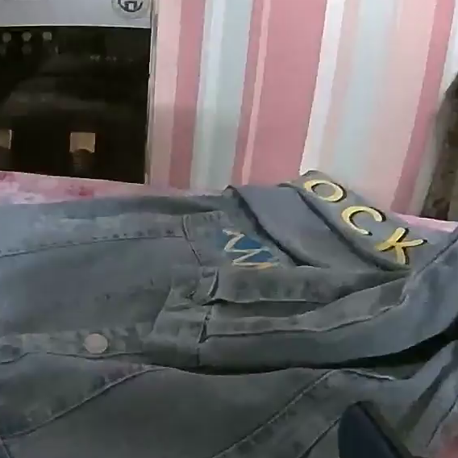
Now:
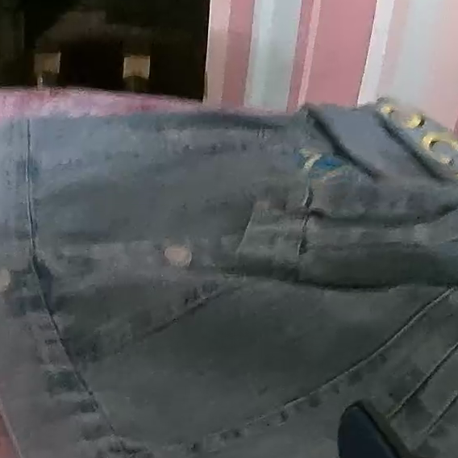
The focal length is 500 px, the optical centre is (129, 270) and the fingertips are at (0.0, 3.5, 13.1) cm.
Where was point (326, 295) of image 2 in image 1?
[218, 380]
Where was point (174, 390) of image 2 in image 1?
out of view
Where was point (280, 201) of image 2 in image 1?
[189, 290]
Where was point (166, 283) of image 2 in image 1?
[79, 371]
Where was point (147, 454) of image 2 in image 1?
out of view
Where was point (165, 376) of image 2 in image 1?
[80, 449]
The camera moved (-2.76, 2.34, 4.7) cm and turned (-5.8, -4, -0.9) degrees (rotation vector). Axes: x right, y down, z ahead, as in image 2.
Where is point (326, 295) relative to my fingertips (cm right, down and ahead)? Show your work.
In image 1: (218, 380)
Lens distortion: too large to triangulate
Depth: about 25.6 cm
Right of the camera: about 10.7 cm
Down from the camera: about 1.4 cm
From the fingertips = (right, down, depth) - fingertips = (10.7, 1.4, 25.6) - (0.0, 3.5, 13.1) = (10.7, -2.1, 12.5) cm
Would closing now pinch that exact spot? no
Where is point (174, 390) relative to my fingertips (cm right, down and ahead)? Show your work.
In image 1: out of view, so can't triangulate
Depth: about 21.9 cm
Right of the camera = (x - centre x) * depth / focal length = (174 - 129) * 21.9 / 500 = 2.0 cm
Down from the camera = (y - centre y) * depth / focal length = (390 - 270) * 21.9 / 500 = 5.3 cm
From the fingertips = (right, down, depth) - fingertips = (2.0, 5.3, 21.9) - (0.0, 3.5, 13.1) = (2.0, 1.8, 8.8) cm
Would closing now pinch that exact spot? no
